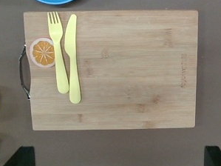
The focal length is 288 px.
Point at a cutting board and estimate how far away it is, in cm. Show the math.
Position in the image: (113, 69)
Opposite edges: (29, 70), (196, 70)
Span in the image = 196 - 29 = 167 px
True span: about 32.3 cm
Depth = focal length * true span / span in the image = 288 * 32.3 / 167 = 55.7 cm
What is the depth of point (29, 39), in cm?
54.3
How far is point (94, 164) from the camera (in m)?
0.605
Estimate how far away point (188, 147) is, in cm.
60.4
